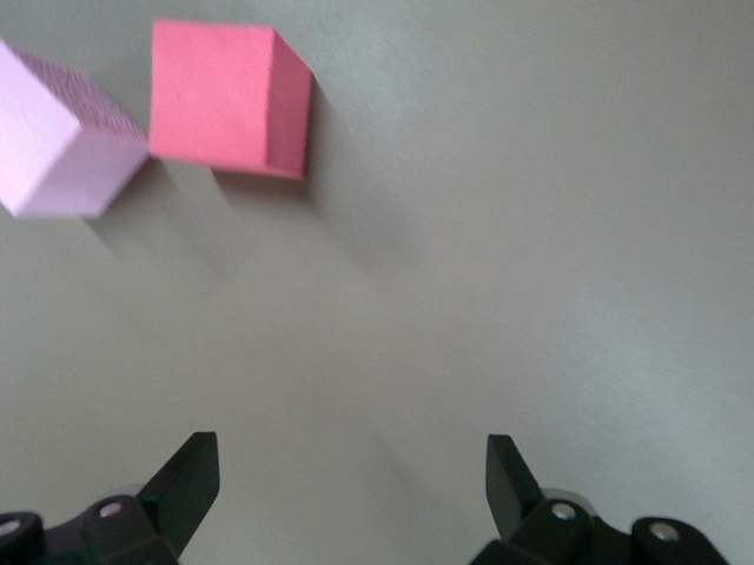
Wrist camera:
Tell me how far the end effector's fingertips are from the red block near (225, 101). Report lengths in cm.
=> The gap is 17 cm.
What would it take, sideways and vertically, for the arm to point at the pink block near (59, 148), in cm?
=> Needs 15 cm left and 13 cm up to point at the pink block near (59, 148).
Where along the depth axis is the pink block near (59, 148), counting from the camera, in cm?
=> I'd say 23 cm.
